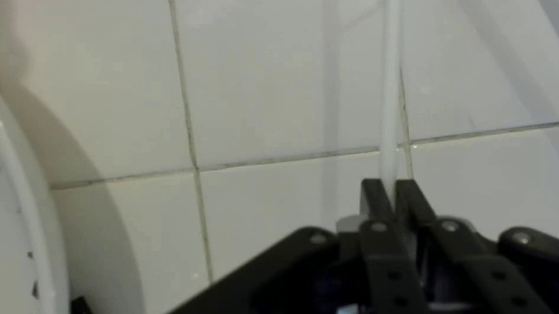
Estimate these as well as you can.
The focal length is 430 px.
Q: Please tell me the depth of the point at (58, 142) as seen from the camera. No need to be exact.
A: 0.26 metres
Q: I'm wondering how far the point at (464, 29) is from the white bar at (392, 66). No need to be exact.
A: 0.06 metres
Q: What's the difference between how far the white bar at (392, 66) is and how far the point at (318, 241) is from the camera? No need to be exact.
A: 0.06 metres
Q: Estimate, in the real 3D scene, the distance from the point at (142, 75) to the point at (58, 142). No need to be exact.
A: 0.07 metres
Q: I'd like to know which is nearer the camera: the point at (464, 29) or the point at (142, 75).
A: the point at (464, 29)
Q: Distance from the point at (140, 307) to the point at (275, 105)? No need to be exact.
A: 0.14 metres
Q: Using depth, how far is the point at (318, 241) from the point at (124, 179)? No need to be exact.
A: 0.17 metres
